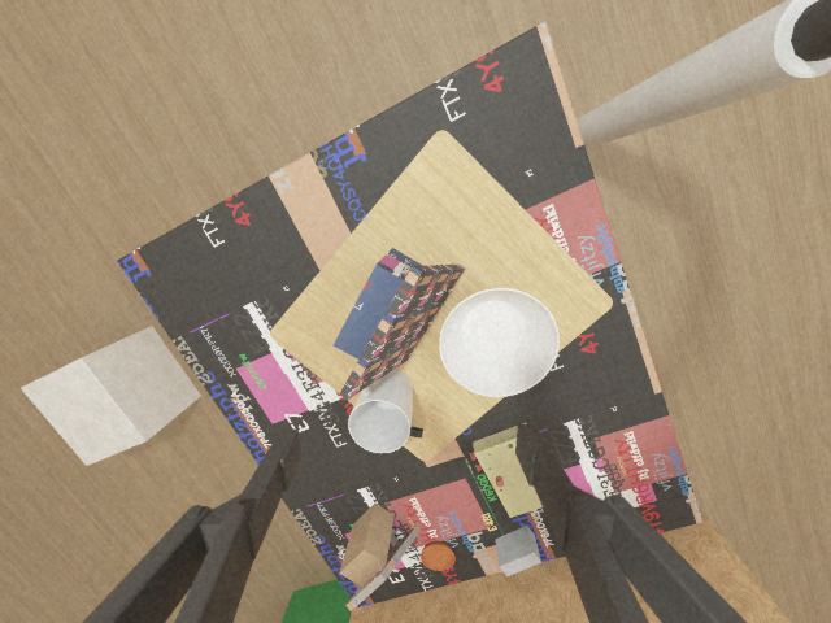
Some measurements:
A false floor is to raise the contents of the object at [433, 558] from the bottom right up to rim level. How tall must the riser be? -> about 10 mm
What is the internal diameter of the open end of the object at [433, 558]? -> about 62 mm
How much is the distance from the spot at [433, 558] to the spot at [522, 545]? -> about 181 mm
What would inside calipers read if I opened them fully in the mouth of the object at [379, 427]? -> about 82 mm
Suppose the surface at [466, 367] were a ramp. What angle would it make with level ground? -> about 60°
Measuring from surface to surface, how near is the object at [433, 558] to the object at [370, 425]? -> about 291 mm
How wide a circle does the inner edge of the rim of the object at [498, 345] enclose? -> about 155 mm
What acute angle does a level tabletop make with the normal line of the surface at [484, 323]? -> about 90°
